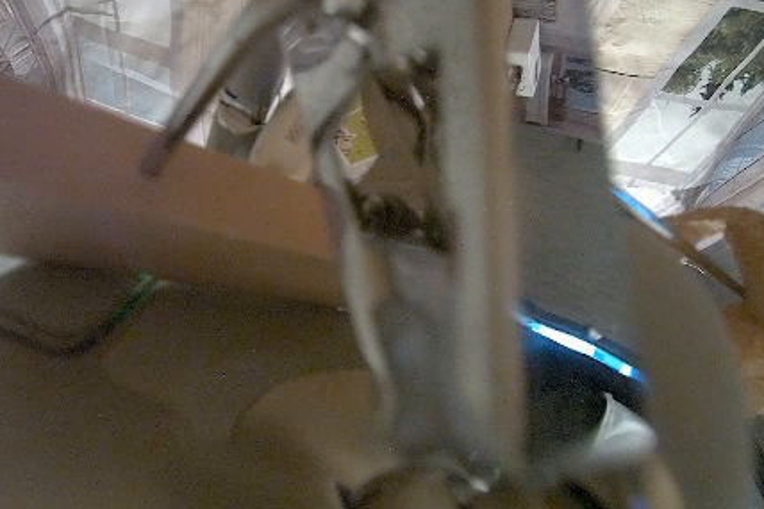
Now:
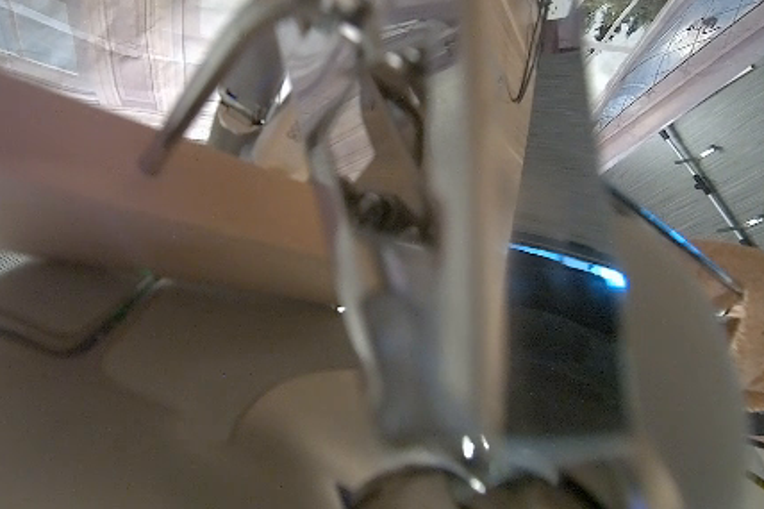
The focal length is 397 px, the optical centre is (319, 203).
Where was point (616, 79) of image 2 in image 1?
[729, 139]
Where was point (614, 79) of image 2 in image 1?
[727, 140]
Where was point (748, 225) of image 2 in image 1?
out of view
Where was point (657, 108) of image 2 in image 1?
out of view
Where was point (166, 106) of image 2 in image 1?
hidden
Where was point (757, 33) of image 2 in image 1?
out of view
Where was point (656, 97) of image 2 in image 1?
out of view
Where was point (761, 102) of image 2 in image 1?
out of view
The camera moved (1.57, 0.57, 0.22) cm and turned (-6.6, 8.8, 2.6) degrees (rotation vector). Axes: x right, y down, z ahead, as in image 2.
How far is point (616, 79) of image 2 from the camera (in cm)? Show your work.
In image 1: (729, 139)
Lens distortion: small, but non-square pixels can throw off triangulation
Estimated depth ≈ 72.8 cm
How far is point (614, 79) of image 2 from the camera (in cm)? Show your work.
In image 1: (727, 140)
Lens distortion: small, but non-square pixels can throw off triangulation
Estimated depth ≈ 72.3 cm
